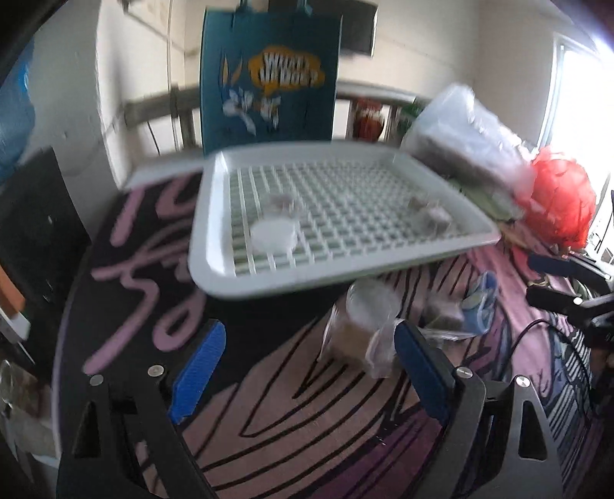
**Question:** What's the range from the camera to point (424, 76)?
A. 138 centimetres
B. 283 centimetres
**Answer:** A.

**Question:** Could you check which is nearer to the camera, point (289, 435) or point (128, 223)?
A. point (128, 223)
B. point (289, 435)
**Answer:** B.

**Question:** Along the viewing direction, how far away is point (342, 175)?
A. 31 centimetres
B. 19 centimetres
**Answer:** A.

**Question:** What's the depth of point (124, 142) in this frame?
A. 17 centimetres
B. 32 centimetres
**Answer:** B.

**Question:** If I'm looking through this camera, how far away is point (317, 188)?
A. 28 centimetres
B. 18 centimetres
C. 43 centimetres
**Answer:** A.

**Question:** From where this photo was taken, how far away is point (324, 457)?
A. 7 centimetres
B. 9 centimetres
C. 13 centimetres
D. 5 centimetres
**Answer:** B.

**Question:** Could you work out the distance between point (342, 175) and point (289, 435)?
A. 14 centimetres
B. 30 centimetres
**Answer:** B.

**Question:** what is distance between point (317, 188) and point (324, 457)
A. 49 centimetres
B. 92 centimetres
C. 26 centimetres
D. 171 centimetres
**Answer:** C.

